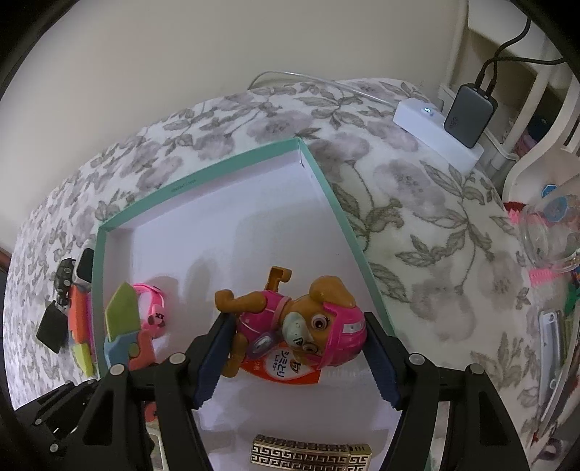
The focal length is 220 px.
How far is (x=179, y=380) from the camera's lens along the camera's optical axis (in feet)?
0.20

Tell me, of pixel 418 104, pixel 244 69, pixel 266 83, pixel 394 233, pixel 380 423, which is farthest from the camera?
pixel 266 83

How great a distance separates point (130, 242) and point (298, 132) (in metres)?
0.22

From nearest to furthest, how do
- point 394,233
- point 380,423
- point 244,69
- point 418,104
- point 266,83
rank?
point 380,423 → point 394,233 → point 418,104 → point 244,69 → point 266,83

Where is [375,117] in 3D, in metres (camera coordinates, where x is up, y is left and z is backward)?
(0.172, -0.101, -0.226)

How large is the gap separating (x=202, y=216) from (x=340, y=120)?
0.19 metres

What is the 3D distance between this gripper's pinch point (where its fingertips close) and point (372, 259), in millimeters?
75

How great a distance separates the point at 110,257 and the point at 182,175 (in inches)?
4.78

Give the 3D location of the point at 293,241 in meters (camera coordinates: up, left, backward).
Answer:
(0.010, 0.000, -0.170)

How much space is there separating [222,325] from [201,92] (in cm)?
38.5

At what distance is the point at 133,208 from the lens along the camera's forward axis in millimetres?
177

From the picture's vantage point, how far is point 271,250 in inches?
6.68

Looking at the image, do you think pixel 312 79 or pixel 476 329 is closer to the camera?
pixel 476 329

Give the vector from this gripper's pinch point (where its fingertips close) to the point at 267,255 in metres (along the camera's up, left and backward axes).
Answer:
(0.036, 0.021, -0.039)

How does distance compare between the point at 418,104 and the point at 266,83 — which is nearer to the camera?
the point at 418,104

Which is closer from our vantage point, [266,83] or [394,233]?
[394,233]

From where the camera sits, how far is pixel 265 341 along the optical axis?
10.0cm

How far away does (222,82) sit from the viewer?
276 mm

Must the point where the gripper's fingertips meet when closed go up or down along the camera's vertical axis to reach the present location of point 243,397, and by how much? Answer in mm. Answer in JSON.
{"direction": "down", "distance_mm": 63}

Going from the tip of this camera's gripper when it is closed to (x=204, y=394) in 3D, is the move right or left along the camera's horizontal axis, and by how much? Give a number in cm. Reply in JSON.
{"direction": "left", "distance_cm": 3.4}

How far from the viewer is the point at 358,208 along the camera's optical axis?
0.18m

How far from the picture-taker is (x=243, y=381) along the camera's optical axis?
0.442 ft

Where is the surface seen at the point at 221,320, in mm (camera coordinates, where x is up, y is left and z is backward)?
(-30, 34, -98)

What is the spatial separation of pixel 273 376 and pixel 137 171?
298 mm

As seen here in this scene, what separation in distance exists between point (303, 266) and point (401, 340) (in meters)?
0.09

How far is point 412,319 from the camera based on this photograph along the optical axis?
14.2 centimetres

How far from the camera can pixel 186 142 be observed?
23.9cm
